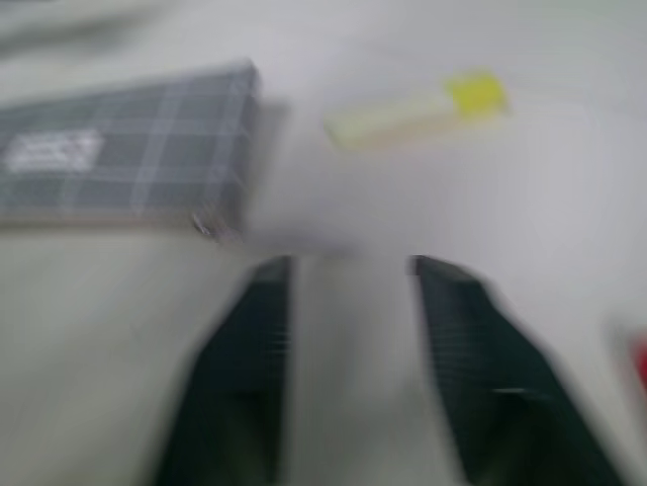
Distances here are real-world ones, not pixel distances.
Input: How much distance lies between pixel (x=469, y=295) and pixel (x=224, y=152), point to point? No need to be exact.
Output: approximately 0.17 m
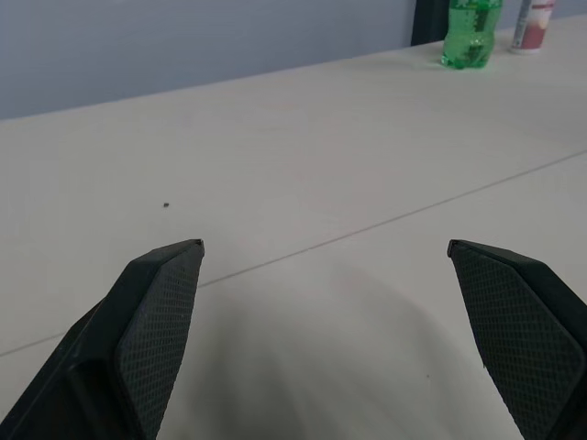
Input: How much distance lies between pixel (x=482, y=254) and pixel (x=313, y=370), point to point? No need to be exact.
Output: approximately 0.08 m
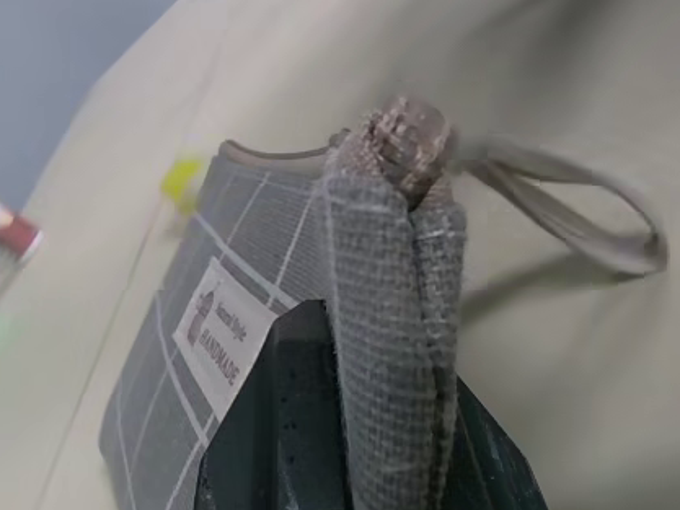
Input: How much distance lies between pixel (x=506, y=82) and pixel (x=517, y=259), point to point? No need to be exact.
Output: approximately 0.07 m
